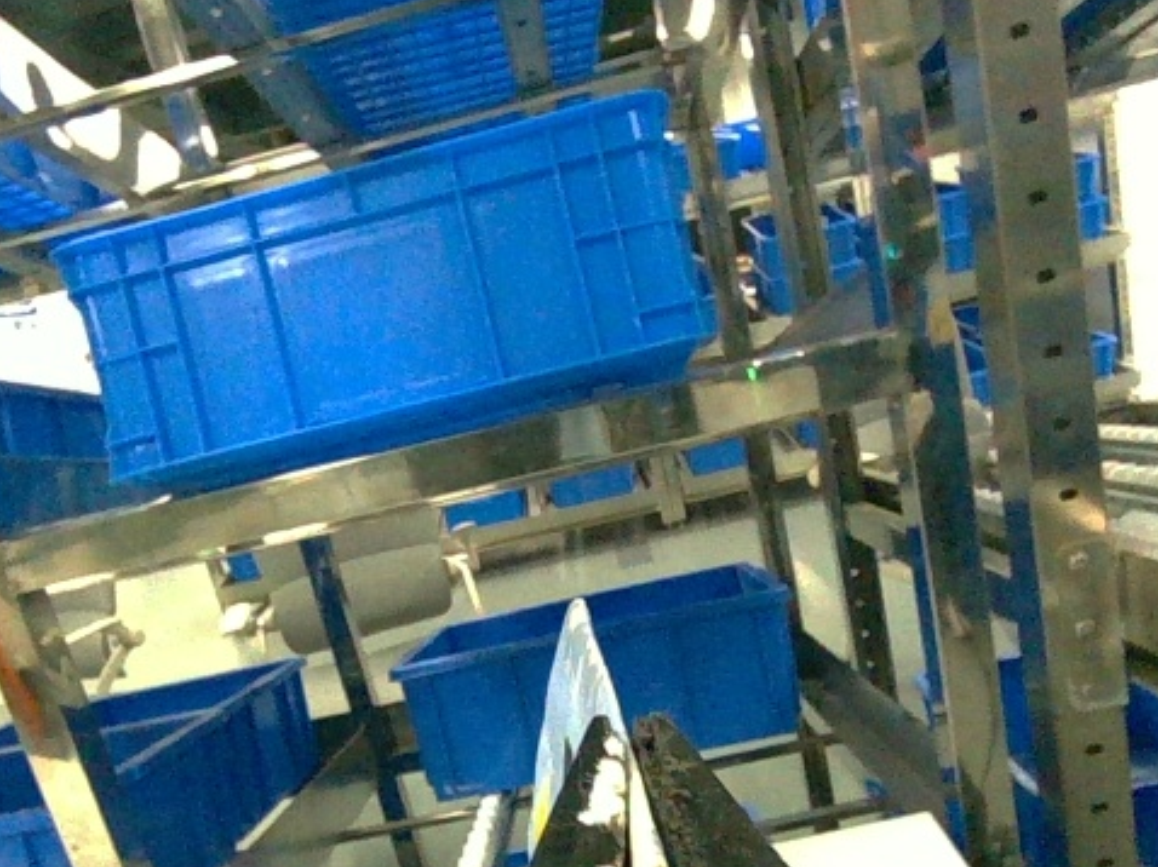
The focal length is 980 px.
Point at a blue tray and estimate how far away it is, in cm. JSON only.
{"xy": [497, 274], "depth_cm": 60.8}
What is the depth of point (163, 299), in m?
0.623
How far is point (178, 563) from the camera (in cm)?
62.8
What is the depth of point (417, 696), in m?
1.097
